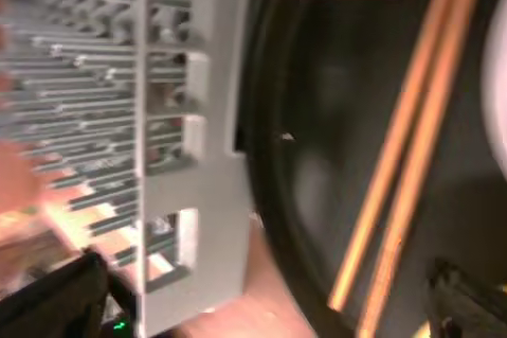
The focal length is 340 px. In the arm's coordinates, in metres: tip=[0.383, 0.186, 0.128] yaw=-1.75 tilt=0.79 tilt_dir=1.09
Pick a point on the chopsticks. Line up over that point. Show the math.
Chopsticks: at (415, 160)
Going straight down, the gripper lands at: (431, 173)
Gap right in the picture ≈ -0.007 m
Gap up in the picture ≈ 0.007 m
Picture right, in the arm's axes = (cos(yaw), sin(yaw)) = (cos(-1.75), sin(-1.75)) = (-0.178, -0.984)
Picture up, in the arm's axes = (-sin(yaw), cos(yaw)) = (0.984, -0.178)
Move = gap right × picture right + gap up × picture up = -0.007 × (-0.178, -0.984) + 0.007 × (0.984, -0.178) = (0.008, 0.006) m
New position = tip + move = (0.383, 0.186) + (0.008, 0.006) = (0.391, 0.192) m
Length of the move = √(0.008² + 0.006²) = 0.010 m
Lined up already (within 0.02 m)? 0.010 < 0.02, so yes
